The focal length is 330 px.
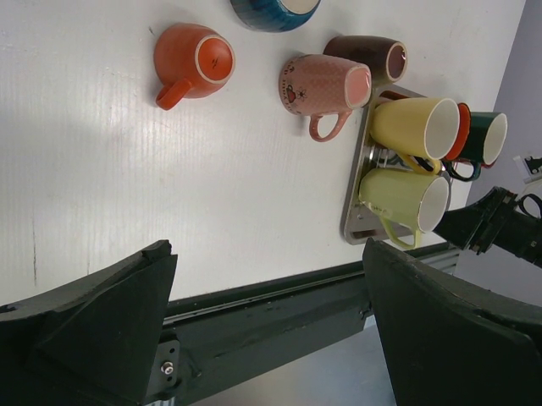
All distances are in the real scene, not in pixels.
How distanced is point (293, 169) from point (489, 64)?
569mm

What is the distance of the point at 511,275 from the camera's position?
81.9 centimetres

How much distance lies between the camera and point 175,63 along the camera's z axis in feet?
0.897

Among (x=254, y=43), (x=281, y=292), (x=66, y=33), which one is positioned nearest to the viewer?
(x=66, y=33)

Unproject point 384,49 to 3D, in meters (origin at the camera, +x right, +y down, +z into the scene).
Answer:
(0.121, -0.173, 0.360)

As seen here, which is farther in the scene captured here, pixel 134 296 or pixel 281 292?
pixel 281 292

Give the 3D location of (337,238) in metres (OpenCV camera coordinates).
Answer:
(0.103, 0.048, 0.533)

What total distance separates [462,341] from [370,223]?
0.519 meters

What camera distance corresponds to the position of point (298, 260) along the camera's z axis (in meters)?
0.490

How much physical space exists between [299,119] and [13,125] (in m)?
0.287

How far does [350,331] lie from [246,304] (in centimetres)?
28.9

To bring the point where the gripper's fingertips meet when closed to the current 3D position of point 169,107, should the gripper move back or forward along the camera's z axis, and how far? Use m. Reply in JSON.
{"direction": "forward", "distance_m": 0.140}

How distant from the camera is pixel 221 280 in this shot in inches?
16.16

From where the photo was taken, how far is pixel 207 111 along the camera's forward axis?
0.337 metres

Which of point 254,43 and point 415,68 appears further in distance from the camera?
point 415,68

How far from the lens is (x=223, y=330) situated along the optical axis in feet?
1.443

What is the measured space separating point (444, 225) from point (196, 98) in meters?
0.407

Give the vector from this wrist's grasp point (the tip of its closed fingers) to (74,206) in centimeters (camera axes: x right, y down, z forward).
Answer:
(-17.1, -1.8, 13.6)

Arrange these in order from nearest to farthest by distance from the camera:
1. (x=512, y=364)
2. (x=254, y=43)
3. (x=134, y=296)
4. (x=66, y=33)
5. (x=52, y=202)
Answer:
(x=512, y=364), (x=134, y=296), (x=66, y=33), (x=52, y=202), (x=254, y=43)

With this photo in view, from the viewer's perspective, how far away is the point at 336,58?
0.345 metres

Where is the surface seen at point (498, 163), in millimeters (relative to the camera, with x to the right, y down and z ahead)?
(563, -111, 822)

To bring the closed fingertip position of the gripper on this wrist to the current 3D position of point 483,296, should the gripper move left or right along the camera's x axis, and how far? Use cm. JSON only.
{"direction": "right", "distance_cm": 5.4}

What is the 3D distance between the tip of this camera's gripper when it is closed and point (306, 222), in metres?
0.331

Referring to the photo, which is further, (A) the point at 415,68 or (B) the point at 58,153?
(A) the point at 415,68

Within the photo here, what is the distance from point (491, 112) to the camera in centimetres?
53.7

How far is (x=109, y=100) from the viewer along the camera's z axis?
11.00 inches
